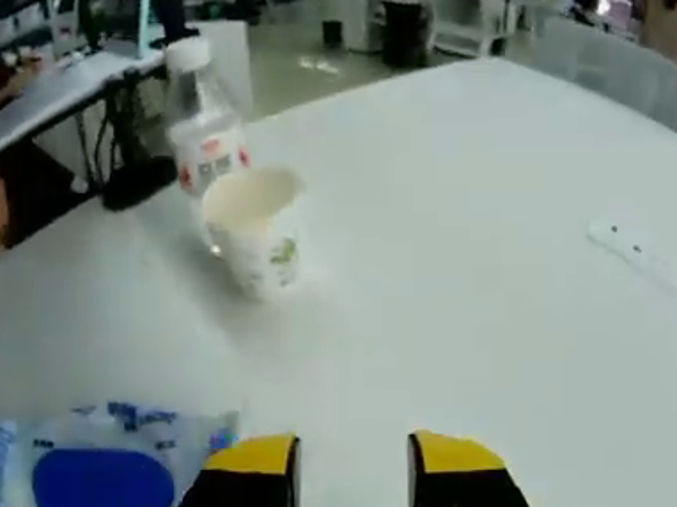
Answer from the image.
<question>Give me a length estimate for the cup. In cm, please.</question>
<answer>The span of the cup along its longest direction is 9.0 cm.</answer>
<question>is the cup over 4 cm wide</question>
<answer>yes</answer>
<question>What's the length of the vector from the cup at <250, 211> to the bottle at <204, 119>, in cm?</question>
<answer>Measured point to point, the cup at <250, 211> and the bottle at <204, 119> are 7.2 cm apart.</answer>
